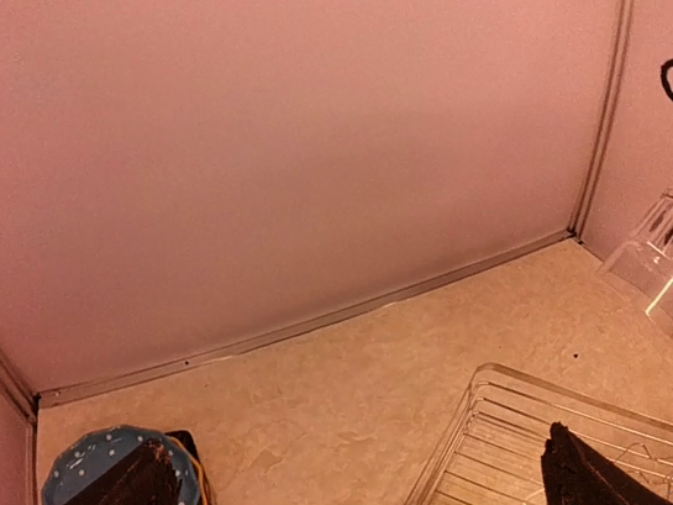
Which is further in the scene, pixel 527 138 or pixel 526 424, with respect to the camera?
pixel 527 138

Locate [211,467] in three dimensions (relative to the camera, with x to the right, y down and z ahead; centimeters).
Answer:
(-16.2, 27.5, 50.0)

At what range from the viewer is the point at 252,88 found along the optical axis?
49.5 cm

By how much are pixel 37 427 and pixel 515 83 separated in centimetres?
94.7

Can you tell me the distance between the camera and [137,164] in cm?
48.3

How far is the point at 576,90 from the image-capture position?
723mm

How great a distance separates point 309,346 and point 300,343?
0.051 ft

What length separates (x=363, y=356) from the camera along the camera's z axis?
655 mm

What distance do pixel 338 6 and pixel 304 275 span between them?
399 mm

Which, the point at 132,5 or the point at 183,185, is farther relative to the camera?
the point at 183,185

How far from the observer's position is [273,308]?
0.692 metres

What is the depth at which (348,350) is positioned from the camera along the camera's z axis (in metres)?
0.664

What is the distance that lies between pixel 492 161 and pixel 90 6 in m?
0.656

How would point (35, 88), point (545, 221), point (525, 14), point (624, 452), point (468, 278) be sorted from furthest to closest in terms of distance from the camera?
point (545, 221), point (468, 278), point (525, 14), point (624, 452), point (35, 88)

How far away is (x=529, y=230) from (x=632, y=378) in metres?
0.405

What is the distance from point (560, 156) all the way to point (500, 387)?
1.628ft

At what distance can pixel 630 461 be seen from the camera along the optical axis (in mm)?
459

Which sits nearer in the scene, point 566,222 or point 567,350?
point 567,350

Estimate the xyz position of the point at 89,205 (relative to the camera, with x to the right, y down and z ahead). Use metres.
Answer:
(-0.306, -0.057, 0.481)

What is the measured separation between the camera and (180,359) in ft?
2.155

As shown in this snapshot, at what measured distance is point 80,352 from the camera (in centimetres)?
58.1

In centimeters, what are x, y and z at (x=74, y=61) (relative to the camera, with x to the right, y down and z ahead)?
(-28.8, -20.8, 38.7)

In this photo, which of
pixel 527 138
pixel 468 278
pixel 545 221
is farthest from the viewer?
pixel 545 221
